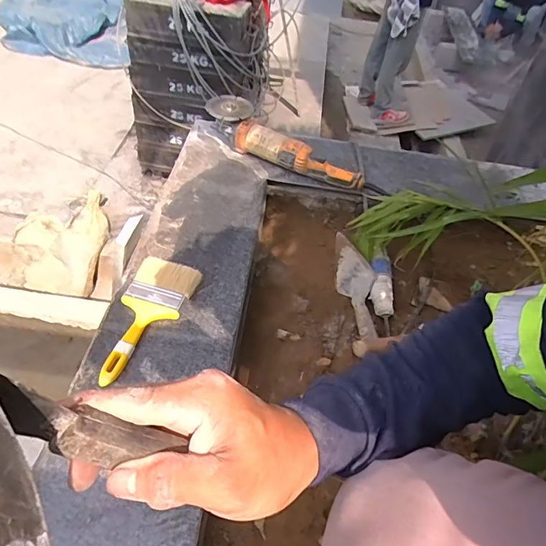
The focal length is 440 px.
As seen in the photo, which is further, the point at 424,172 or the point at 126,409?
the point at 424,172

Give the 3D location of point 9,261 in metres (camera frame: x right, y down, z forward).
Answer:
(-1.402, -0.063, 2.316)

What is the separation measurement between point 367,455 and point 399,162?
0.92 meters

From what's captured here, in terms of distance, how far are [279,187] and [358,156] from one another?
22.2 cm

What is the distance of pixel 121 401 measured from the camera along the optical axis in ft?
0.73

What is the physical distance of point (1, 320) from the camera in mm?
1877

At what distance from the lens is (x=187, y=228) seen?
843mm

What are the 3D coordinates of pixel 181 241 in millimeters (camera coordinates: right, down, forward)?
(-173, -60, 820)

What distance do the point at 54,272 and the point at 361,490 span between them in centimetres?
222.3

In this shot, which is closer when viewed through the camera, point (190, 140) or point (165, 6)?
point (190, 140)

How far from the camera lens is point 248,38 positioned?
213.7 centimetres

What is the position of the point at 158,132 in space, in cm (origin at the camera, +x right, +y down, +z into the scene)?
(-62.2, -76.3, 236.3)

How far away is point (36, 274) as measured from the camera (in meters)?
2.17

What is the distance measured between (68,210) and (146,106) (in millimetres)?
670

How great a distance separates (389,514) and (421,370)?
10.7 cm

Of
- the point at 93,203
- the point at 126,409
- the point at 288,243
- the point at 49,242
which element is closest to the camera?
the point at 126,409

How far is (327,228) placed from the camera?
1.00m

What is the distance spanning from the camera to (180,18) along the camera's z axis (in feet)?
6.38

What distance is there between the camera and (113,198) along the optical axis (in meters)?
2.46

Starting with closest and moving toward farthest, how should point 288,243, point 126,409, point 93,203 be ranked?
point 126,409, point 288,243, point 93,203

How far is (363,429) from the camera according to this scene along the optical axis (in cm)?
27.8

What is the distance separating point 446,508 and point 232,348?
46.4 cm

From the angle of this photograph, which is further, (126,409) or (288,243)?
(288,243)
